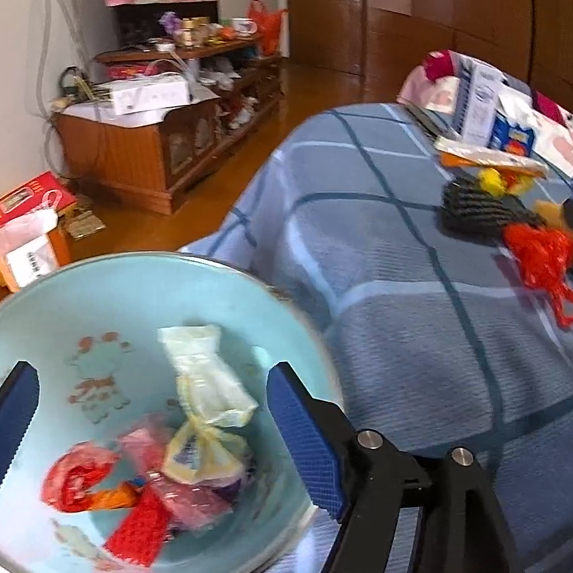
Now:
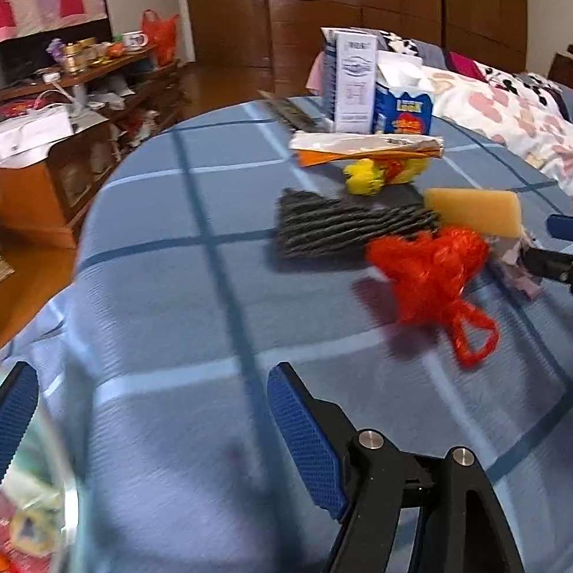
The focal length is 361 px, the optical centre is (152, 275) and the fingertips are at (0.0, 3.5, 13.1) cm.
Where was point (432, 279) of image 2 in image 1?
[550, 259]
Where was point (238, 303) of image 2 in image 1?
[431, 248]
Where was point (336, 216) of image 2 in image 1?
[486, 202]
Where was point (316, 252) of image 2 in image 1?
[470, 226]
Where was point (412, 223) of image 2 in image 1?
[532, 220]
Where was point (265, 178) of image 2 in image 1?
[419, 167]
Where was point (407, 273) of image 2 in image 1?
[537, 249]
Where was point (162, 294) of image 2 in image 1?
[379, 231]
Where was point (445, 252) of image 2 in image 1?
[556, 241]
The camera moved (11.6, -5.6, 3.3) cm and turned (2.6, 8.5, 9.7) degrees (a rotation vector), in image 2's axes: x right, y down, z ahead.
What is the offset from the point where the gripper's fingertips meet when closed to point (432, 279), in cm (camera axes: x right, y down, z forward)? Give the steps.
In image 1: (550, 259)
Lens distortion: too large to triangulate
Depth ≈ 14.6 cm
Right of the camera ≈ 14.6 cm
Down from the camera ≈ 0.3 cm
Offset = (right, down, depth) − fingertips = (14.6, 0.3, 14.6) − (0.0, 3.5, 13.1) = (14.6, -3.2, 1.5) cm
Would the fingertips close on that exact spot? no
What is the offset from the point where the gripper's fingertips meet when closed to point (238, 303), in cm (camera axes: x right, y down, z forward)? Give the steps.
In image 1: (431, 248)
Lens distortion: too large to triangulate
Depth ≈ 19.8 cm
Right of the camera = (x − centre x) × depth ÷ focal length = (238 − 152) × 19.8 ÷ 361 = 4.7 cm
Down from the camera = (y − centre y) × depth ÷ focal length = (303 − 275) × 19.8 ÷ 361 = 1.5 cm
Offset = (right, down, depth) − fingertips = (4.7, 1.5, 19.8) − (0.0, 3.5, 13.1) = (4.7, -2.0, 6.7) cm
Would the fingertips close on that exact spot? no
